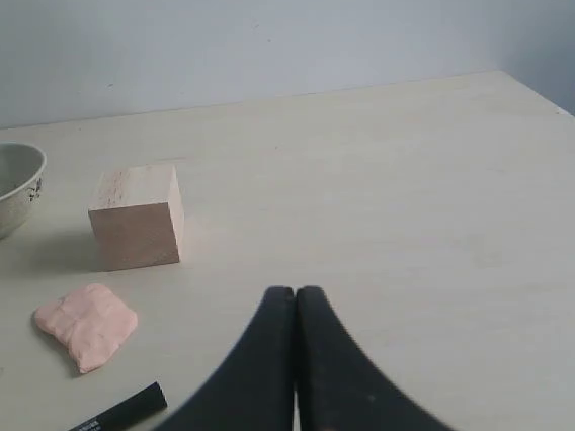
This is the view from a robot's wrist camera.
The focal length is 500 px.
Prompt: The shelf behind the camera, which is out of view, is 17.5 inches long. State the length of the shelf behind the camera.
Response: The shelf is 17.5 inches long.

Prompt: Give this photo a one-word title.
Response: Tabletop

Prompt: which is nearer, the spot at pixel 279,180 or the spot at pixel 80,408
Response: spot at pixel 80,408

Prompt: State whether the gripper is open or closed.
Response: The gripper is closed.

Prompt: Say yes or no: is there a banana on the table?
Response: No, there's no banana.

